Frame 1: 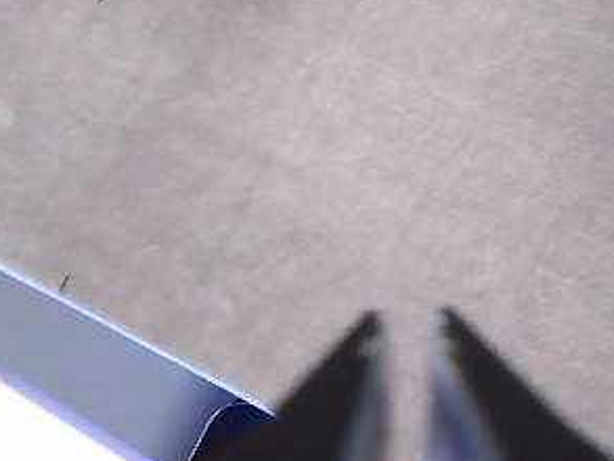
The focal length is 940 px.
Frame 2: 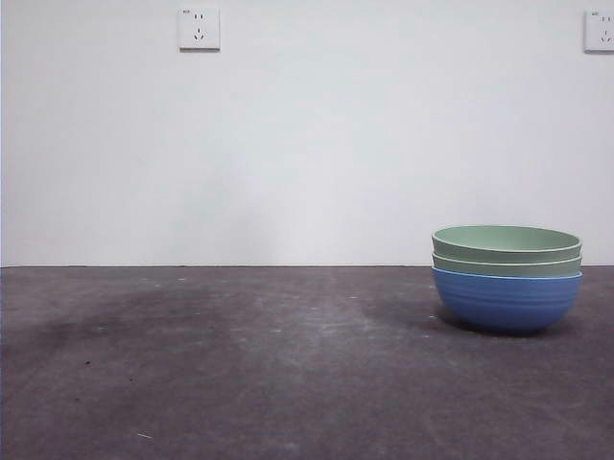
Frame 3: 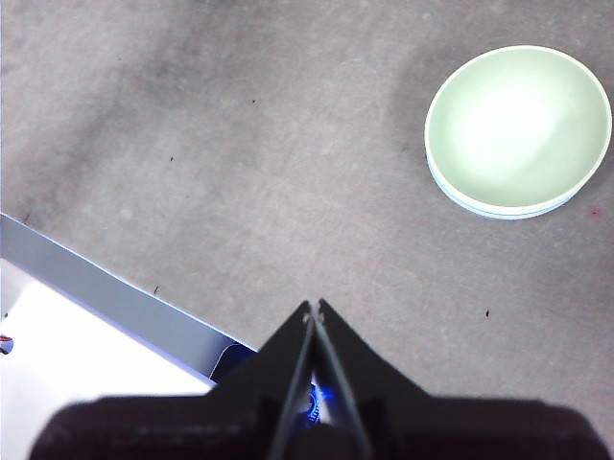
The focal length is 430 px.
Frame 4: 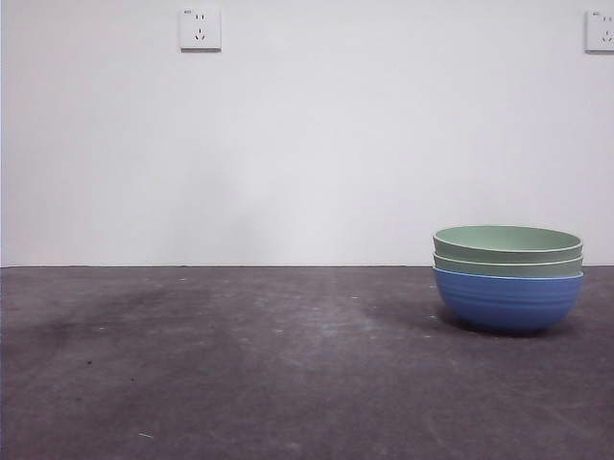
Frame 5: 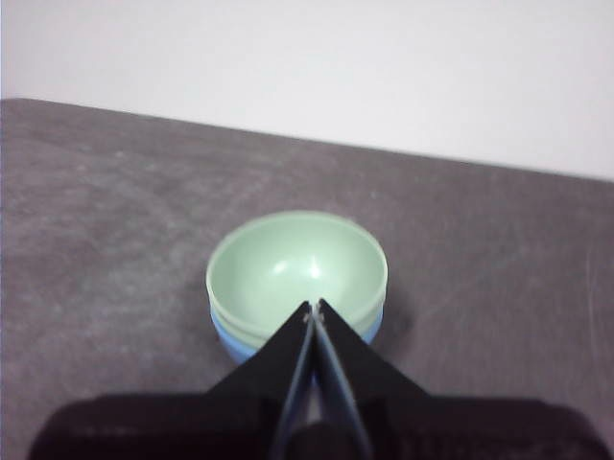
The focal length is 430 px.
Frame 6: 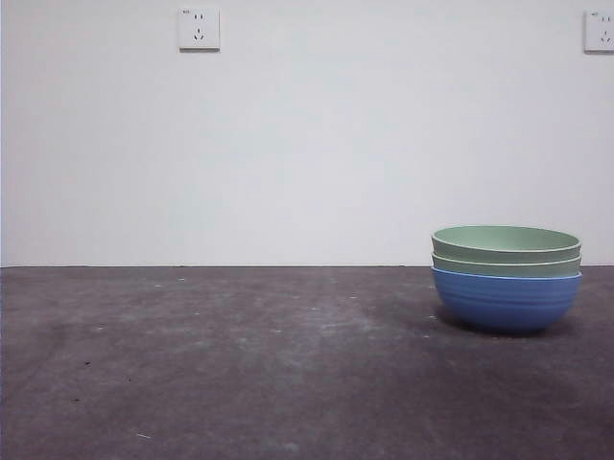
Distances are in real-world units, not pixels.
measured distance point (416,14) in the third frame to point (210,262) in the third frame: 14.1 in
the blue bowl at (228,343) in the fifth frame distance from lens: 12.0 in
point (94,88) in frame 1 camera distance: 20.4 in
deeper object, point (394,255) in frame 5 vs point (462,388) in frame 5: point (394,255) in frame 5
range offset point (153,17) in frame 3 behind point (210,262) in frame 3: 4.3 in
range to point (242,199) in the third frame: 19.1 in
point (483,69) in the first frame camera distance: 17.5 in
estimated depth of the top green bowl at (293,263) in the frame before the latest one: 15.4 in
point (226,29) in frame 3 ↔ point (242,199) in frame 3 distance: 9.1 in
